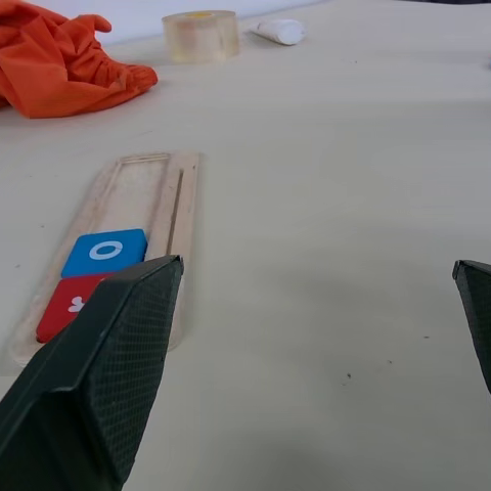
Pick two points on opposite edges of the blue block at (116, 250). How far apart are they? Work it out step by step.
Physical size ≈ 3.7 cm
Edges: (68, 257), (145, 247)
Size in the image = √((145 − 68)² + (257 − 247)²) = 78 px
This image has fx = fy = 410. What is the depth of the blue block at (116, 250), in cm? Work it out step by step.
Depth = focal length × physical size / size in the image = 410 × 3.7 / 78 = 19.4 cm
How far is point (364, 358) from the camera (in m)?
0.142
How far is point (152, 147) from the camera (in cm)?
31.3
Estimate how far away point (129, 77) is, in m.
0.406
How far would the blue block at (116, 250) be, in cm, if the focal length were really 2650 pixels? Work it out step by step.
Depth = focal length × physical size / size in the image = 2650 × 3.7 / 78 = 125.7 cm
